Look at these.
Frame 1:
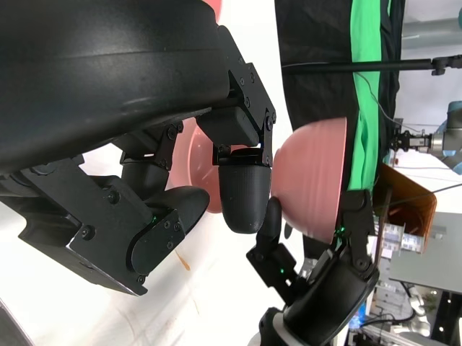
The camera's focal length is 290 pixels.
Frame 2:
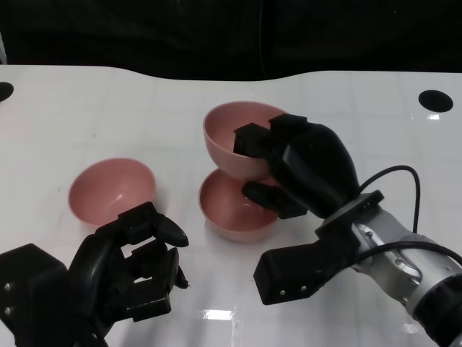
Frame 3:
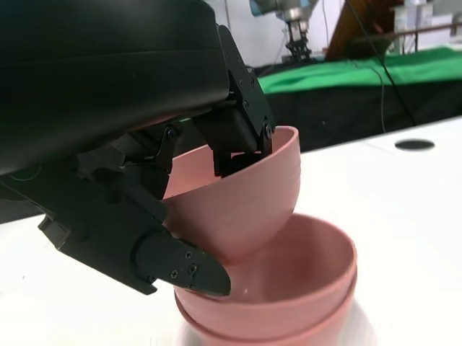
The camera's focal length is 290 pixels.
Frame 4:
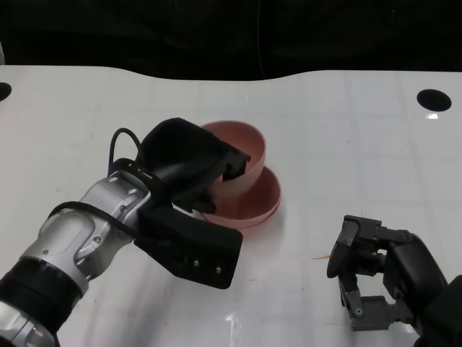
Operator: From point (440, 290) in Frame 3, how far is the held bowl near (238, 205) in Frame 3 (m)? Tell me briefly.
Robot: approx 0.183 meters
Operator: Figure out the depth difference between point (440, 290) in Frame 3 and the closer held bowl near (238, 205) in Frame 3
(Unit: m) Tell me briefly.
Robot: 0.084 meters farther.
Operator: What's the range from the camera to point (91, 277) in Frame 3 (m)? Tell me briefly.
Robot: About 0.291 meters.
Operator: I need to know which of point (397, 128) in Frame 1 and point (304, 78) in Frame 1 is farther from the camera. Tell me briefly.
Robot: Point (397, 128) in Frame 1, I'd say.
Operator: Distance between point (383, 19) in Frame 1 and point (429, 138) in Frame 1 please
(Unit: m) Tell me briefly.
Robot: Around 0.487 meters.
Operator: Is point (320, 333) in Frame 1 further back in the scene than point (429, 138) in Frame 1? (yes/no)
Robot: No
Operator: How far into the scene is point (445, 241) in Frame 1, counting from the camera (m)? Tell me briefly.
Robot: It's about 1.214 meters away.
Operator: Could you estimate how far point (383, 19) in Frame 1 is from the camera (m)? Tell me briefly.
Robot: The camera is 0.849 meters from point (383, 19) in Frame 1.
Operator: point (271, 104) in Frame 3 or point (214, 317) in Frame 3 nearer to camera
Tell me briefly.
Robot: It looks like point (214, 317) in Frame 3 is nearer.
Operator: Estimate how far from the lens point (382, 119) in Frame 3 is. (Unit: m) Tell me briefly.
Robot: Maybe 0.742 meters.
